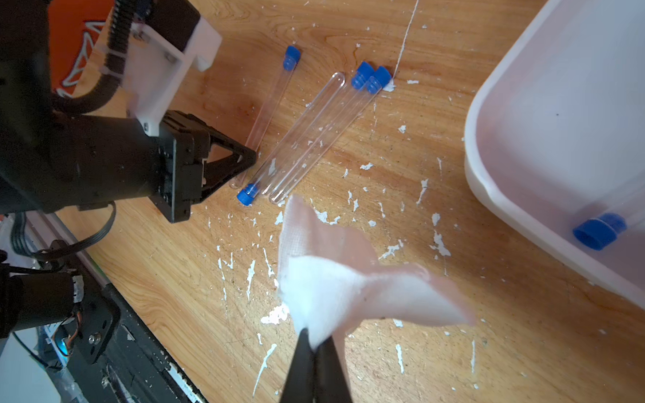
Q1. What distance is pixel 527,393 from the camera at (inches)? A rough figure will do. Spell it out.
A1. seven inches

Q2. Find the depth of pixel 62,190. Use inches. A rough figure will do. Spell it out.
A2. six inches

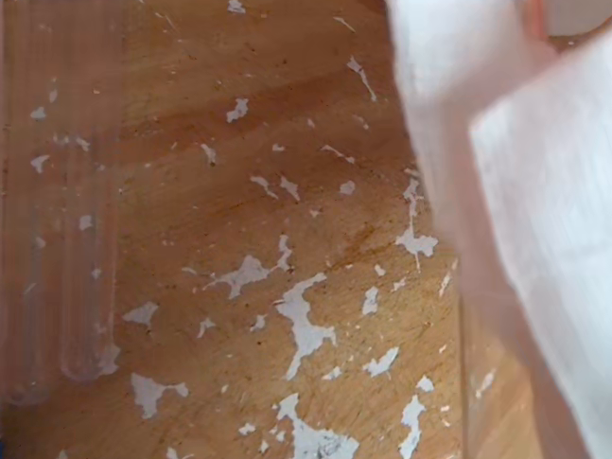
Q3. What distance is pixel 72,3 from the camera at (inches)? A rough figure will do. Spell it out.
A3. eleven inches

Q4. Find the depth of pixel 335,147. Use inches. A rough figure will do. Spell it out.
A4. eleven inches

